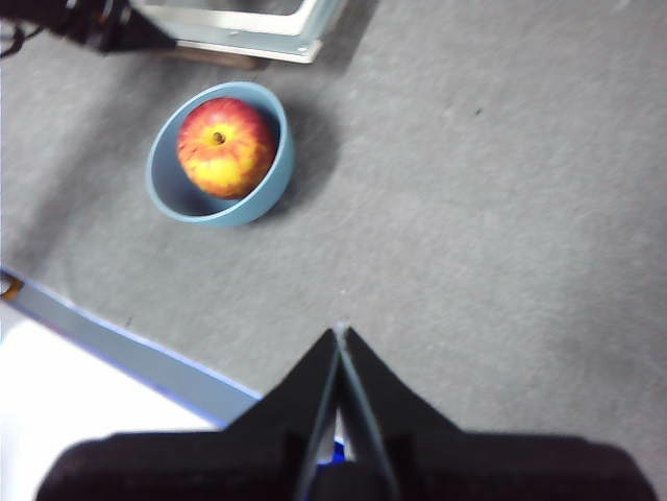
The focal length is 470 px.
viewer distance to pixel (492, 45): 37.5 cm
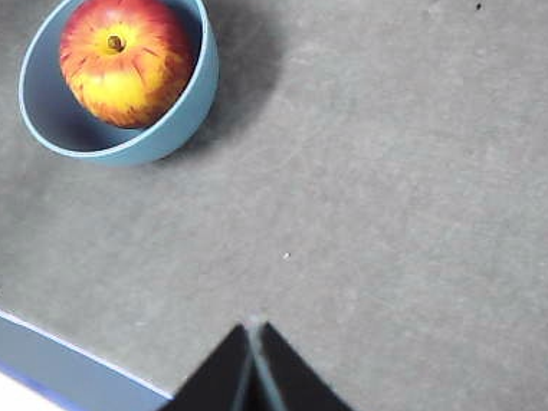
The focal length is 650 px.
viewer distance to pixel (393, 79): 36.0 cm
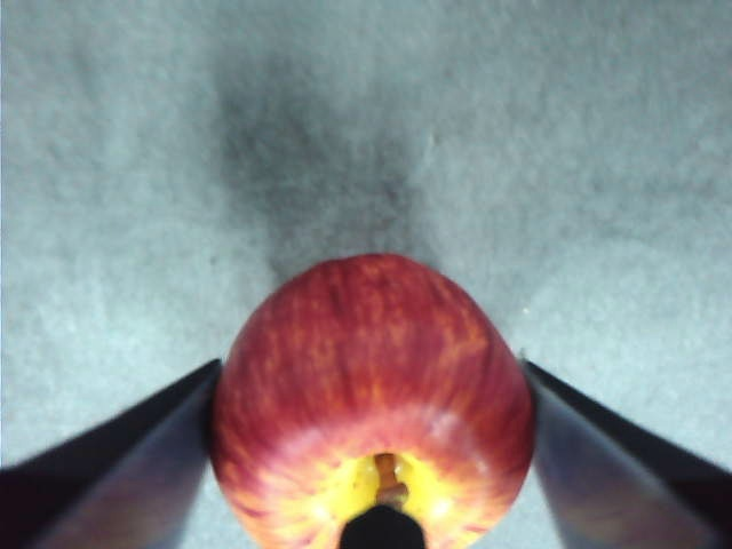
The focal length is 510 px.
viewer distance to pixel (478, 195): 14.6 cm
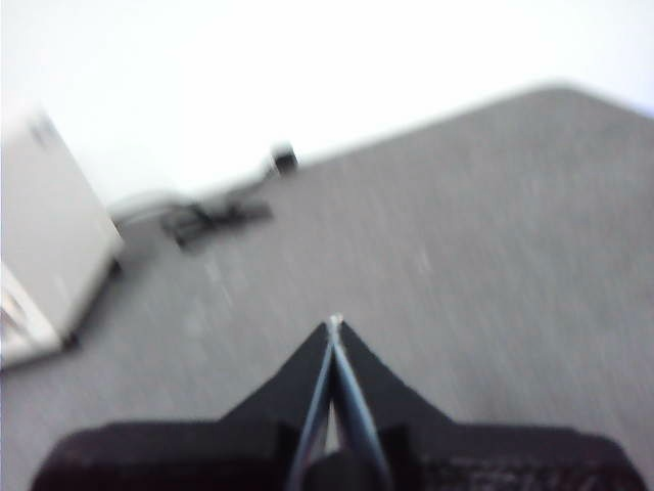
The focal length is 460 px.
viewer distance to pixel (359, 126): 76.3 cm
